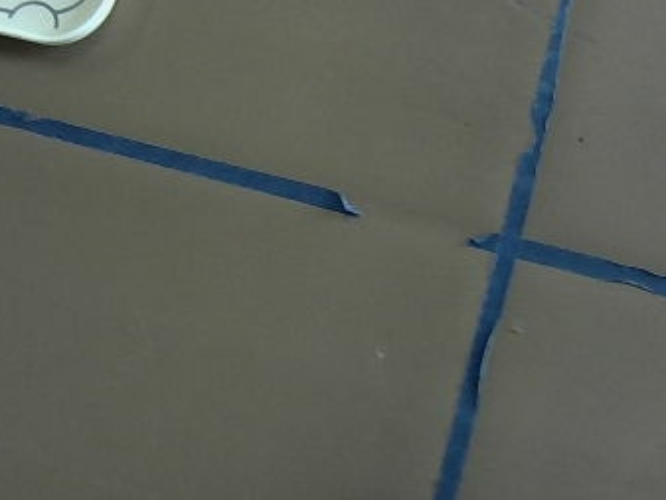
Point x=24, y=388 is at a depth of 475 mm.
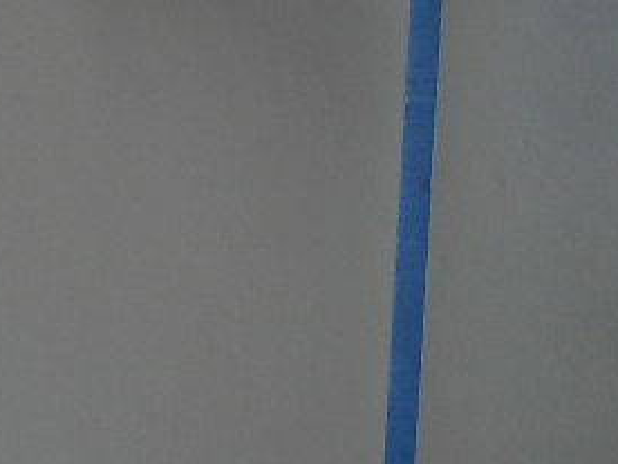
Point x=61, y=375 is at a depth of 341 mm.
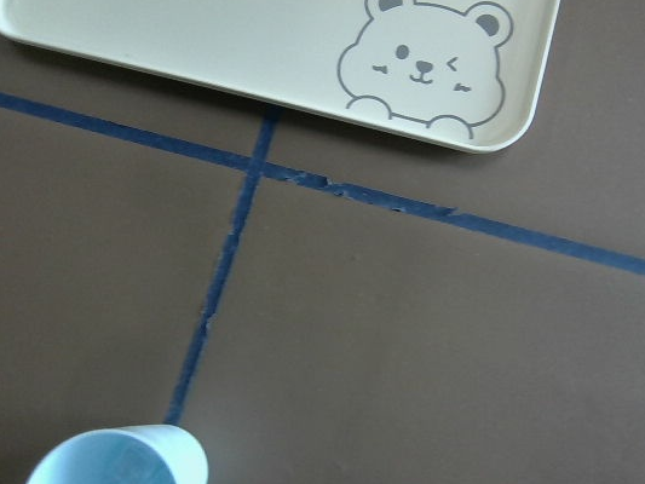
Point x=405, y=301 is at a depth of 350 mm.
